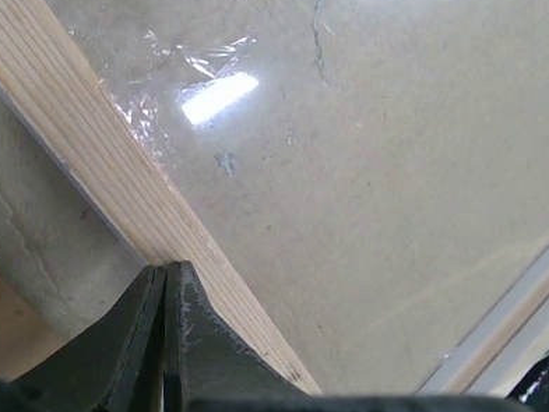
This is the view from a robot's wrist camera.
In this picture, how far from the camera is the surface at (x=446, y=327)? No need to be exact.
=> around 11 inches
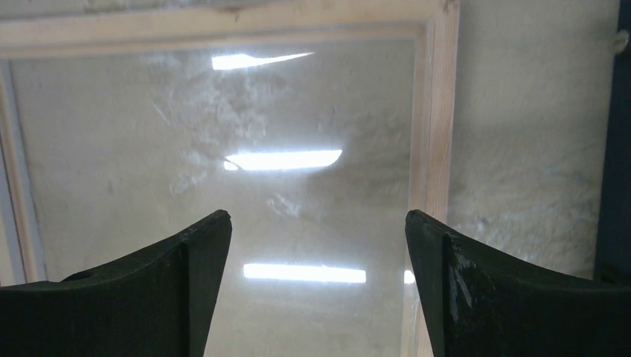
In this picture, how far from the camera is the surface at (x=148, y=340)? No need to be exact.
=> around 3 inches
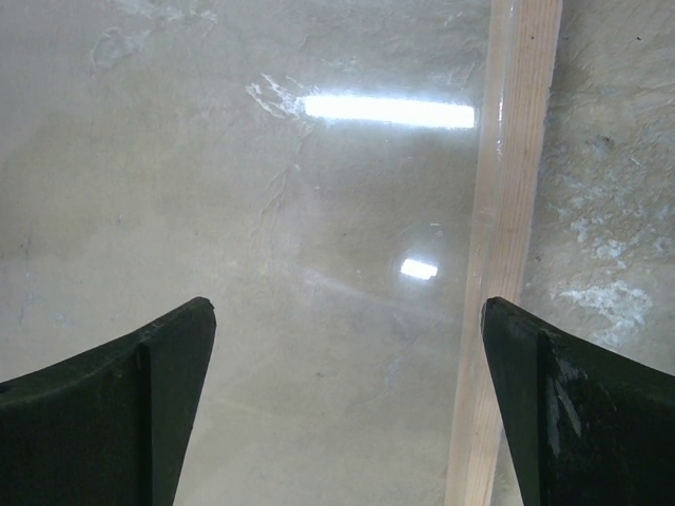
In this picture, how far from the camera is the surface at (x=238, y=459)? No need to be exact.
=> around 10 inches
